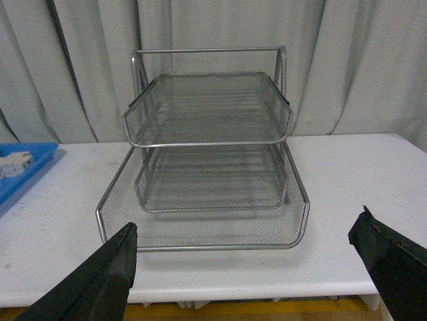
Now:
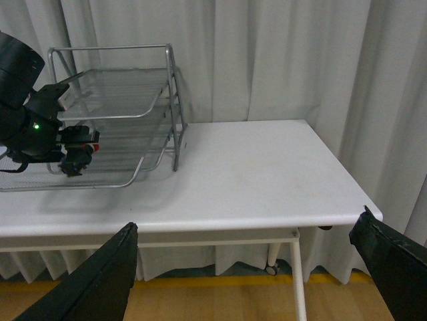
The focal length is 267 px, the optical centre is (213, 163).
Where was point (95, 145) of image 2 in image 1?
moved
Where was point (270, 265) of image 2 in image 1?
hidden
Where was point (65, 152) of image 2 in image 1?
moved
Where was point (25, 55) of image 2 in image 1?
moved
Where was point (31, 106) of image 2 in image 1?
moved
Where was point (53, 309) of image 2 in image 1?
on the gripper
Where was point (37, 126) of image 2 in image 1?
moved
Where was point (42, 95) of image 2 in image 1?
moved
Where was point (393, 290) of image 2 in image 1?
on the gripper
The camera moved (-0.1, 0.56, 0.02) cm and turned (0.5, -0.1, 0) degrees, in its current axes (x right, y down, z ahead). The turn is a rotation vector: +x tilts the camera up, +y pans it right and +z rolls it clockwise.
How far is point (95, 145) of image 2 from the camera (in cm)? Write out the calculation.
Same point in image 1: it moved, so can't triangulate
Depth ≈ 44.0 cm
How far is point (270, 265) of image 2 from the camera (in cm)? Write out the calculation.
Same point in image 1: hidden, so can't triangulate
Depth ≈ 109.1 cm
